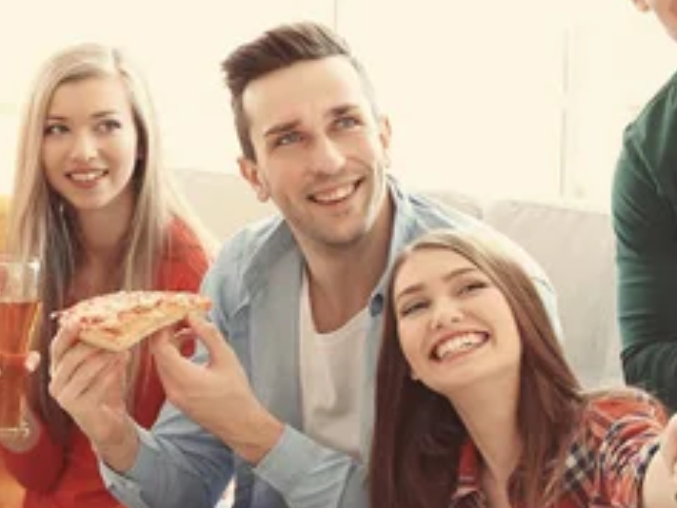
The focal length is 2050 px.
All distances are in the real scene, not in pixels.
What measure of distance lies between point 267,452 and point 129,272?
0.49m

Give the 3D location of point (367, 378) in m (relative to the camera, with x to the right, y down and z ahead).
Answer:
(0.04, 0.17, 2.75)

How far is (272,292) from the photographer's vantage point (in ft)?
9.42

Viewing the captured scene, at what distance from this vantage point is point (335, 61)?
2757 millimetres

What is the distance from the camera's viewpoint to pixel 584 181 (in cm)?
482

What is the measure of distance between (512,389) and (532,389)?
22mm

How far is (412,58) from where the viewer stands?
5.30 metres

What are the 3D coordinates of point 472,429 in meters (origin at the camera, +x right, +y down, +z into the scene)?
(0.15, 0.20, 2.37)

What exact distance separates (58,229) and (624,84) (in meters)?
2.00

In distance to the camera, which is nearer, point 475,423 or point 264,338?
point 475,423

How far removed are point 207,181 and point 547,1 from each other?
155 centimetres

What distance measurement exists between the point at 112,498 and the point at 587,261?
2.61 ft

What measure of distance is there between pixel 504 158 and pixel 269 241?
2.37 meters

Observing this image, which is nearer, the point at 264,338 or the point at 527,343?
the point at 527,343

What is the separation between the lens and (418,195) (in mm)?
2997

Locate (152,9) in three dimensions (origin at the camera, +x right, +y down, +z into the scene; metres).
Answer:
(-0.50, -0.66, 5.56)

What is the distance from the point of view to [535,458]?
7.50 feet

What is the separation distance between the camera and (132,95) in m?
3.05

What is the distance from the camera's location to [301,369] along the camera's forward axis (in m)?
2.84

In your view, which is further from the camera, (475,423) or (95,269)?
(95,269)

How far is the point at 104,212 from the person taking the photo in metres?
3.07
